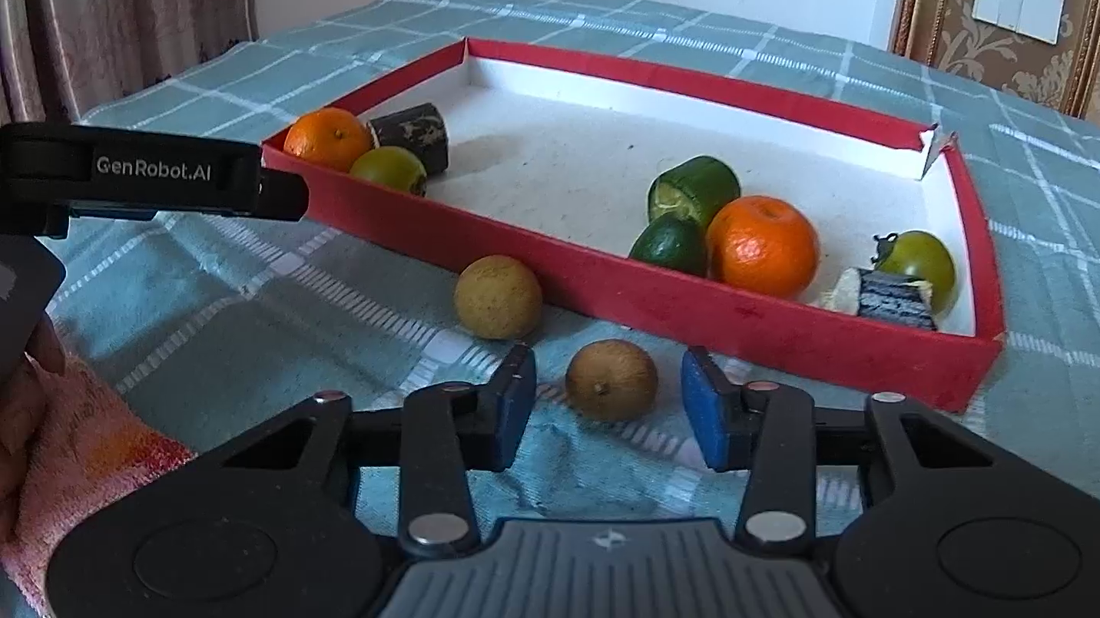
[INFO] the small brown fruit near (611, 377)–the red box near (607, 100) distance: 23.2cm
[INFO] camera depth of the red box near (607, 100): 35.3cm
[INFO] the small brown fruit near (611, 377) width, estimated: 2.6cm
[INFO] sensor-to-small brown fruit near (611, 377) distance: 15.3cm
